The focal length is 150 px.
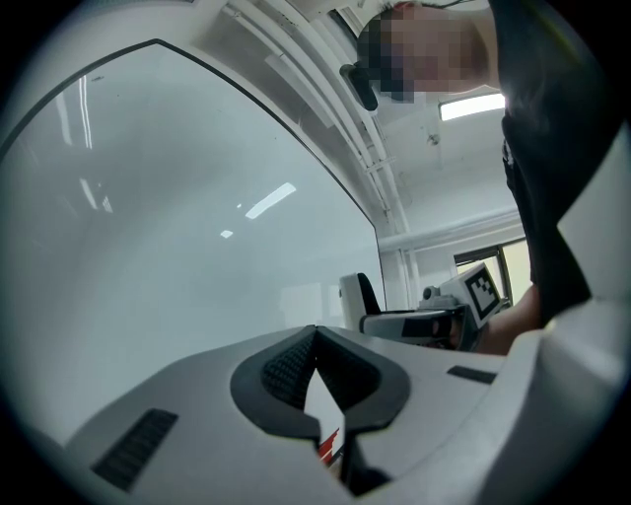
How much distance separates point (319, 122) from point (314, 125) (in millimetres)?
81

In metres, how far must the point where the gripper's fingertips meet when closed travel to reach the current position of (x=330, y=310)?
0.230

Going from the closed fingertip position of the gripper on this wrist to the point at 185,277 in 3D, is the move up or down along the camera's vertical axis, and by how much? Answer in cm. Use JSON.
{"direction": "up", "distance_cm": 2.7}

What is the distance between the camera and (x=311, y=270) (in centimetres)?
30.0

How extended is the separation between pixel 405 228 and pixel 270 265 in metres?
2.227

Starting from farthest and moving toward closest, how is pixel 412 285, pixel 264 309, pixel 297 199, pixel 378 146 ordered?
pixel 412 285 > pixel 378 146 > pixel 297 199 > pixel 264 309

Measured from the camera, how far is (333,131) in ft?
5.152

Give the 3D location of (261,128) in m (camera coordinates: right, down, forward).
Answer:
(-0.120, -0.279, 0.266)

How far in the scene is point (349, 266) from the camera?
0.464 metres

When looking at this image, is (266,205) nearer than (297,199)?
Yes

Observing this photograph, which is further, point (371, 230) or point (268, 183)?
point (371, 230)

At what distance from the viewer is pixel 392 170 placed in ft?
7.341

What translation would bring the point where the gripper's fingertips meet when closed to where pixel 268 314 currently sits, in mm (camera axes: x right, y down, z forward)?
(-75, 34, 89)

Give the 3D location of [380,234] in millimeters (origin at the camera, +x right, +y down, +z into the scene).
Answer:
(1151, -332, 2507)

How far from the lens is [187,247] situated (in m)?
0.134

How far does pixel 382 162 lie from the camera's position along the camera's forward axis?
151.8cm

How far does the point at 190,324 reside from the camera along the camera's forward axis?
118mm

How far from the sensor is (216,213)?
6.60 inches

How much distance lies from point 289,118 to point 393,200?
2072 millimetres

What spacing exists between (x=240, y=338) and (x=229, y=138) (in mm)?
309

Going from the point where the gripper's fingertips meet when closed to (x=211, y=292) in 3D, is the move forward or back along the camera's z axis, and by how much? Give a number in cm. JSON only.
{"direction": "forward", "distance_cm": 3.5}

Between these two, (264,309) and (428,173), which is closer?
(264,309)

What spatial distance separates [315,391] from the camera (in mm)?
214

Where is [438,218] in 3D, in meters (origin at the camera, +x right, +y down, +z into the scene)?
(1.996, -0.561, 1.981)

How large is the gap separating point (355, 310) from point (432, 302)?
0.394 feet

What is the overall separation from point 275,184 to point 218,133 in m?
0.138

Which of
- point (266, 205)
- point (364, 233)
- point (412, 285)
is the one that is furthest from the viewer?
point (412, 285)
